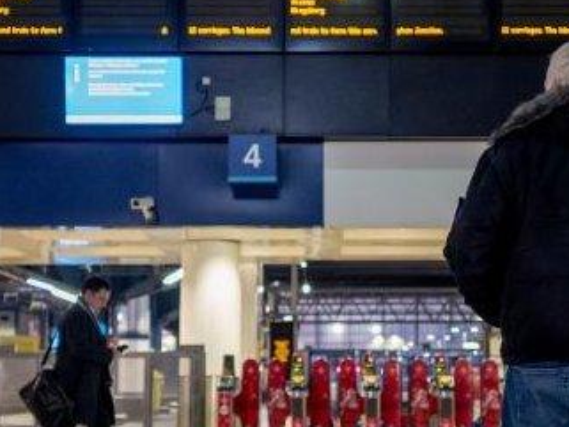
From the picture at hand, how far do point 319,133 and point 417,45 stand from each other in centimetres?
116

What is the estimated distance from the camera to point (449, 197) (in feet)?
37.3

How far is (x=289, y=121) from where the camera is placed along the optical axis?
1128 centimetres

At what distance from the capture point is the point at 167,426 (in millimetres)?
14500

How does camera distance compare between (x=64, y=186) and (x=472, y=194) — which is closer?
(x=472, y=194)

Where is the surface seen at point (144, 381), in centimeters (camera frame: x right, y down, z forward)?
(-153, 184, 1392)

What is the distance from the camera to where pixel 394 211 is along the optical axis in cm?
1138

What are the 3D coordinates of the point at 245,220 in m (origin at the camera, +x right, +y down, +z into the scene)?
(-0.35, 0.06, 11.46)

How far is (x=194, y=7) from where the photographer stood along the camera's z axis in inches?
441

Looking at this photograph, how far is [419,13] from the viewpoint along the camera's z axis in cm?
1112

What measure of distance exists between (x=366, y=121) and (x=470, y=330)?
45.8 m

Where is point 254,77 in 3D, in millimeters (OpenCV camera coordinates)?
(-263, -1205, 11262)

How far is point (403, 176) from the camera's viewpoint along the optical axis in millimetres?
11402

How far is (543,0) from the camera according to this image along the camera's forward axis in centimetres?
1108

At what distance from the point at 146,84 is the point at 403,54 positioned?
2278mm

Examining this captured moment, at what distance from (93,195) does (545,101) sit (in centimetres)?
860

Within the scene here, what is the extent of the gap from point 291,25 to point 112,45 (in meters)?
1.58

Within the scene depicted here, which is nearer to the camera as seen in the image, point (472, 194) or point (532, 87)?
point (472, 194)

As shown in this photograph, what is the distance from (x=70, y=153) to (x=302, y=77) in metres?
2.21

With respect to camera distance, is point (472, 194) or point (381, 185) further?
point (381, 185)

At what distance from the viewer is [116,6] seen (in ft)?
36.7
